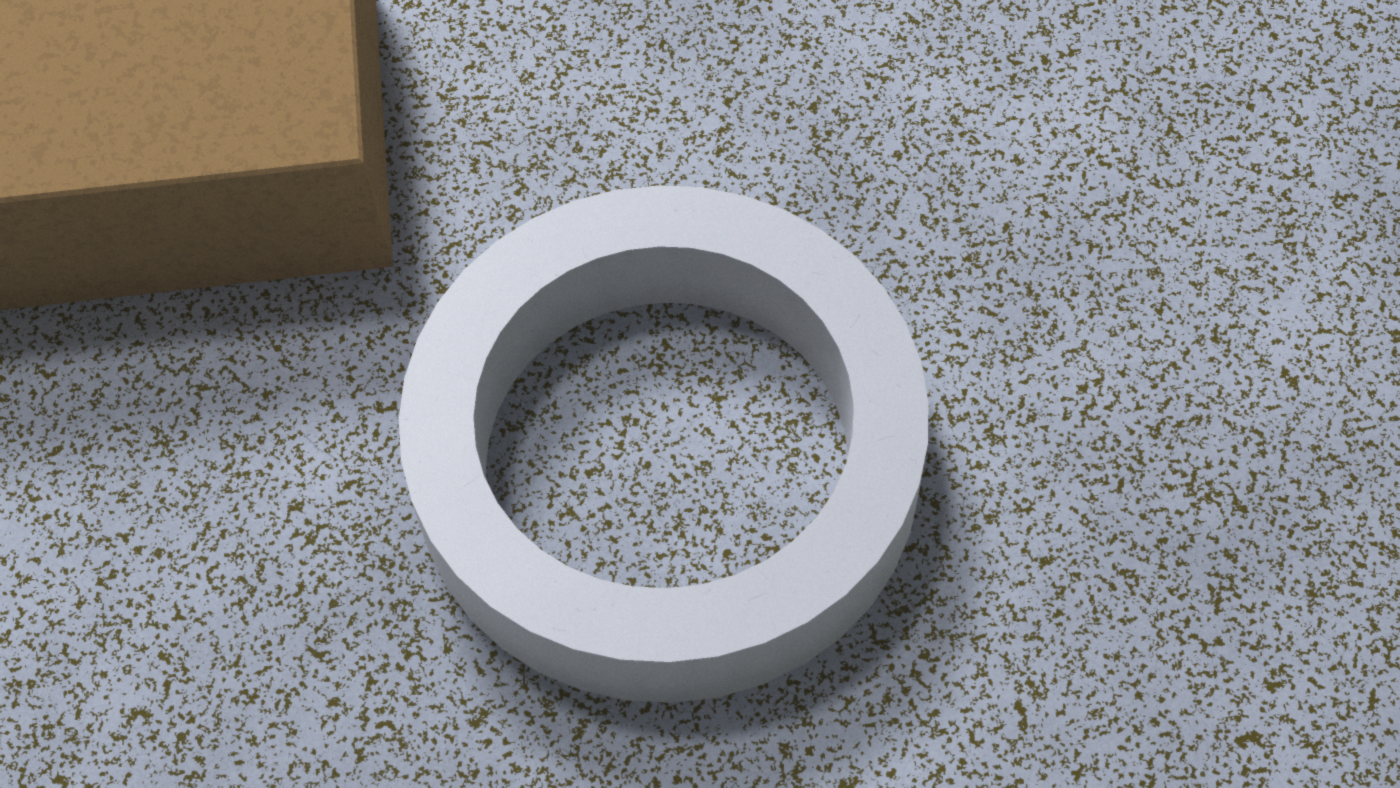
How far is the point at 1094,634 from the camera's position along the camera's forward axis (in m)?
0.432

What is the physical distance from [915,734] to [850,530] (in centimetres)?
4.3

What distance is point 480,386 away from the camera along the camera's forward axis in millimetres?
436

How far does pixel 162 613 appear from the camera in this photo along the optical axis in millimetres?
438

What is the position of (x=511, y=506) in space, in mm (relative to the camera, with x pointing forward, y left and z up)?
(447, 39, -23)

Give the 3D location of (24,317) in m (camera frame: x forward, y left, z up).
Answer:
(0.469, 0.147, 0.017)

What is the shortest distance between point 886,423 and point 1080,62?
0.386ft

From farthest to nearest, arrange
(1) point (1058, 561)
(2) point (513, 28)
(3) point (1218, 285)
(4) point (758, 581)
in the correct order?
(2) point (513, 28) → (3) point (1218, 285) → (1) point (1058, 561) → (4) point (758, 581)

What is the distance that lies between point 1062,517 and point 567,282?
0.113m

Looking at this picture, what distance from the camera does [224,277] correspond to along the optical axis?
1.535 feet

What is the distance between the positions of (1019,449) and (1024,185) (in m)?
0.065

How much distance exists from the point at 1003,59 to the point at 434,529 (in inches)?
6.97

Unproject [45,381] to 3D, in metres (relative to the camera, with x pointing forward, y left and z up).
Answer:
(0.462, 0.141, 0.003)

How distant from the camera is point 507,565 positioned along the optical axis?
0.415 metres

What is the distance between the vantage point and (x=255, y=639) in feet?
1.427

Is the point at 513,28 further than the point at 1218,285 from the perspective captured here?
Yes

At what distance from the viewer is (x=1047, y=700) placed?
426mm

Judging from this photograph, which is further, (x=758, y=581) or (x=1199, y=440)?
(x=1199, y=440)

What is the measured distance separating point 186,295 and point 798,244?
0.444 feet

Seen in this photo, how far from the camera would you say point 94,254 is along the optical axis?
454 millimetres

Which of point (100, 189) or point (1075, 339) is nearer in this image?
point (100, 189)

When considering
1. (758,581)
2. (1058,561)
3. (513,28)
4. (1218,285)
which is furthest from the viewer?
(513,28)

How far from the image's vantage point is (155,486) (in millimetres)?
450
